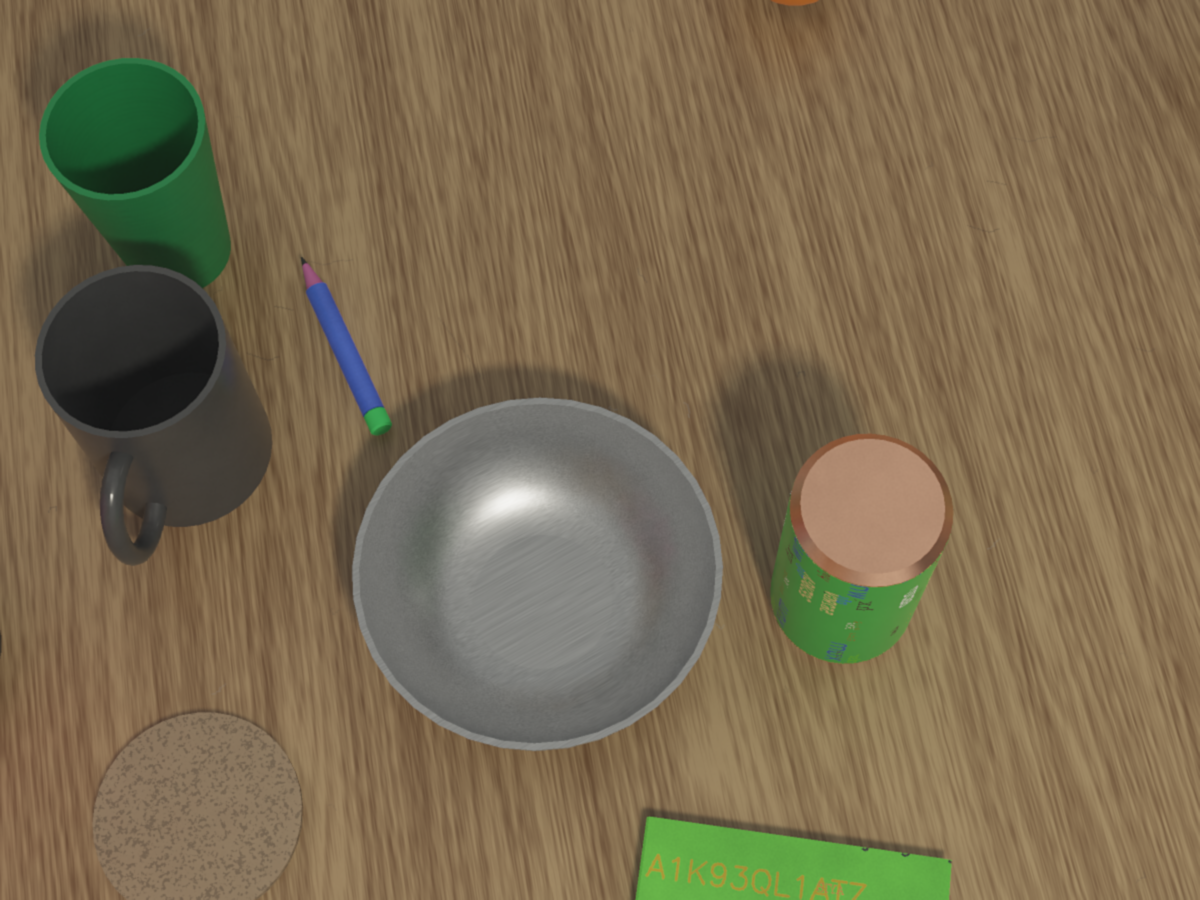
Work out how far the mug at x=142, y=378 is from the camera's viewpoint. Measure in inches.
35.0

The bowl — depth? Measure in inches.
33.8

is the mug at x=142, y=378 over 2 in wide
yes

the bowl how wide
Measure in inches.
6.3

